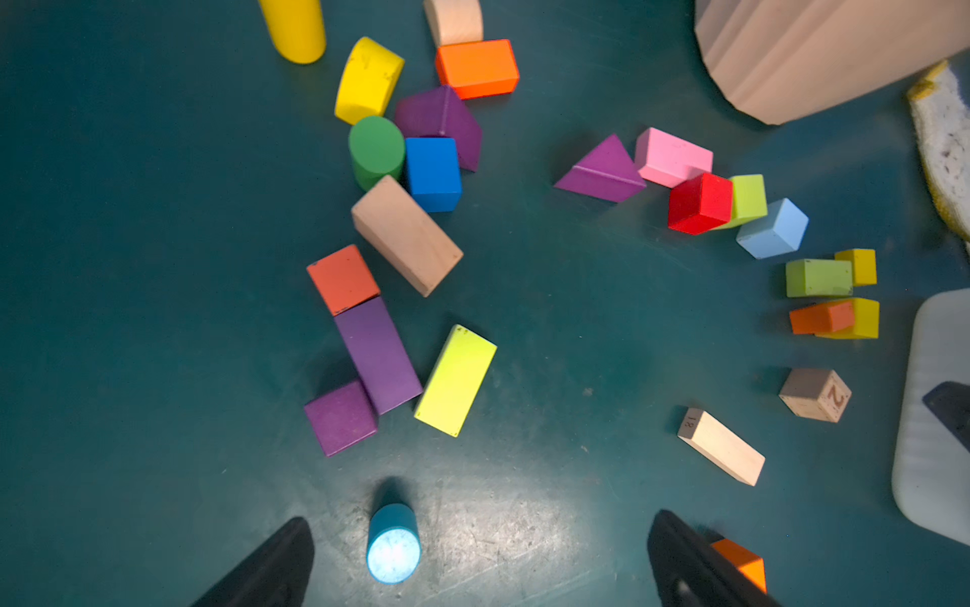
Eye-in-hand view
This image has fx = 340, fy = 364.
If the purple cube located at [341, 416] were pushed sideways until it fit snugly against the pink block located at [672, 161], which way would it travel in the photo, left or right?

Right

If the pink block located at [672, 161] is going to bump into the purple cube located at [341, 416] by moving sideways, it has to move which way in the picture, left or right?

Left

Scanning upward from the bottom edge of the image, which of the pink block located at [672, 161] or the purple cube located at [341, 416] do you hit first?

The purple cube

